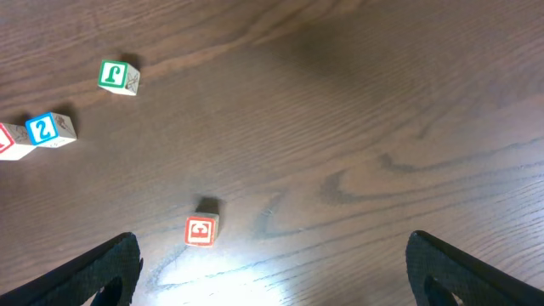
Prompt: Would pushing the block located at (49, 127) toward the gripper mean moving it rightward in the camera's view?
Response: Yes

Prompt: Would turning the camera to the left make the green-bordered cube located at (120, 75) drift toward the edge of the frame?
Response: No

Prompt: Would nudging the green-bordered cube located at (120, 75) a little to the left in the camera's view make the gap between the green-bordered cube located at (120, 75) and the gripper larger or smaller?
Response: Larger

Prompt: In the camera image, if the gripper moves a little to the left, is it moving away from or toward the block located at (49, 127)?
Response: Toward

